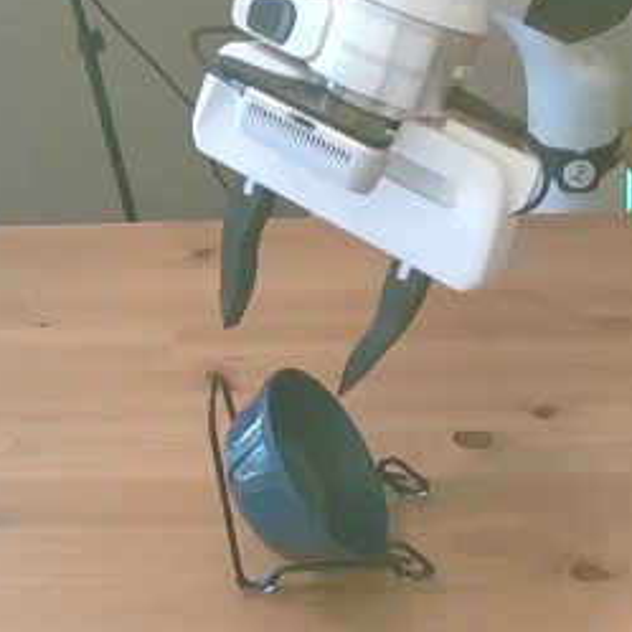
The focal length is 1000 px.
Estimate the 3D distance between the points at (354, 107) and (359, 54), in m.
0.03
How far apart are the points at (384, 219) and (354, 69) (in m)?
0.08
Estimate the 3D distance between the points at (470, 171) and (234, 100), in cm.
15.1
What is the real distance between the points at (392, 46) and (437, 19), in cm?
2.6
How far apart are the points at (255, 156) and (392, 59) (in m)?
0.12
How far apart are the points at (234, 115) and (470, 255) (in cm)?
16.3
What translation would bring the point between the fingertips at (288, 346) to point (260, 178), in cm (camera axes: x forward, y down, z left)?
-2.7, -10.0, 1.3
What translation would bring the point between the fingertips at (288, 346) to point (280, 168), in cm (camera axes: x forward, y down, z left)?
-4.6, -10.3, -0.2
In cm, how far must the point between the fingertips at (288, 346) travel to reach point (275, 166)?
11.4
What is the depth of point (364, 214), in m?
0.55
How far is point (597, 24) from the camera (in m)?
0.58
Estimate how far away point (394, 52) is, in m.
0.50
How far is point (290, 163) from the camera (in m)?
0.56
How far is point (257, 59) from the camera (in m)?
0.55
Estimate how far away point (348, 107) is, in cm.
52.4
